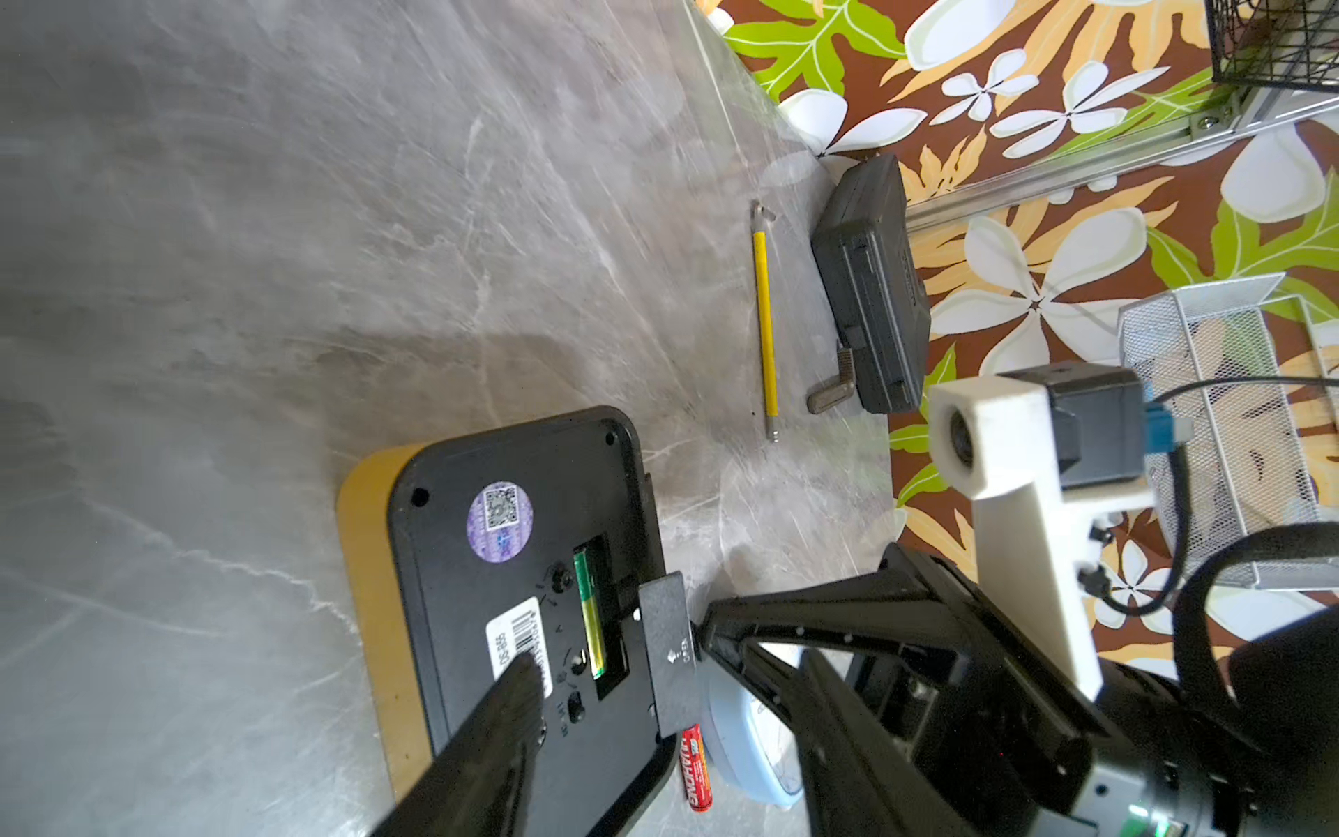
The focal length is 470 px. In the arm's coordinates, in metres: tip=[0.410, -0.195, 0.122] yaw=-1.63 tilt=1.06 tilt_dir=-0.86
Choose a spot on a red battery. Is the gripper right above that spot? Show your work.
Red battery: pixel (695, 773)
Spot straight below the gripper: (474, 627)
Offset right in the image ≈ 0.155 m
Offset up in the image ≈ -0.101 m
Image right, in the arm's axes = (cos(yaw), sin(yaw)) = (cos(-1.63), sin(-1.63)) = (-0.059, -0.998)
Image up, in the arm's axes = (-sin(yaw), cos(yaw)) = (0.998, -0.059)
Move = offset right * image right + offset up * image up = 0.155 * (-0.059, -0.998) + (-0.101) * (0.998, -0.059) = (-0.110, -0.149) m
New position = tip + move = (0.410, -0.195) + (-0.110, -0.149) = (0.300, -0.344) m
Distance to move = sqrt((-0.110)^2 + (-0.149)^2) = 0.185 m
Lined up (within 0.02 m)? 0.185 >= 0.02, so no
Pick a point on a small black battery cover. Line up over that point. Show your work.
Small black battery cover: pixel (670, 651)
Spot straight below the gripper: (474, 627)
Offset right in the image ≈ 0.061 m
Offset up in the image ≈ -0.015 m
Image right, in the arm's axes = (cos(yaw), sin(yaw)) = (cos(-1.63), sin(-1.63)) = (-0.059, -0.998)
Image up, in the arm's axes = (-sin(yaw), cos(yaw)) = (0.998, -0.059)
Move = offset right * image right + offset up * image up = 0.061 * (-0.059, -0.998) + (-0.015) * (0.998, -0.059) = (-0.019, -0.060) m
New position = tip + move = (0.410, -0.195) + (-0.019, -0.060) = (0.391, -0.255) m
Distance to move = sqrt((-0.019)^2 + (-0.060)^2) = 0.063 m
Lined up before the move (within 0.02 m)? 0.063 >= 0.02, so no
